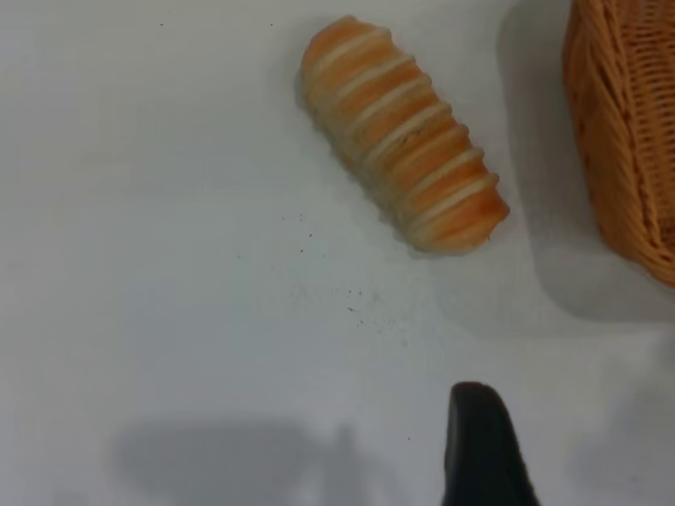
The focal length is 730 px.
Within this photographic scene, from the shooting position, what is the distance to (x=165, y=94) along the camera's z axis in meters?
0.42

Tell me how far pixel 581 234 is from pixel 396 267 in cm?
11.2

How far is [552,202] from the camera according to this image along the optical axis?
435 millimetres

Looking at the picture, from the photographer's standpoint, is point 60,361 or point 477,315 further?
point 477,315

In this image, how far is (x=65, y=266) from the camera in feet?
1.28

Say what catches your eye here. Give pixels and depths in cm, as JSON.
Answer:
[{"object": "bread", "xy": [404, 149], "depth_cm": 38.8}]

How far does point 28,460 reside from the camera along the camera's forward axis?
0.37m

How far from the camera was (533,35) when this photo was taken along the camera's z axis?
46.0 centimetres

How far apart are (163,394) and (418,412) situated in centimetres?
13.5

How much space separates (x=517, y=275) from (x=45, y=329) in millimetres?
258

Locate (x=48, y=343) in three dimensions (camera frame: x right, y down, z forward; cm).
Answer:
(-14.8, 4.7, 38.1)

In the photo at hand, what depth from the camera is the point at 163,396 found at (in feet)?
1.25

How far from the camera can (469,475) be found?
9.5 centimetres

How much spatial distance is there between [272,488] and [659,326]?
0.775 ft

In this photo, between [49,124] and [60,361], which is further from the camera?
[49,124]

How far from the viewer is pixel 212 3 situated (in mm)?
438

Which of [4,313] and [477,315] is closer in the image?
[4,313]

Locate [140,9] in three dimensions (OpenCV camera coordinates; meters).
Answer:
(-0.114, -0.141, 0.431)
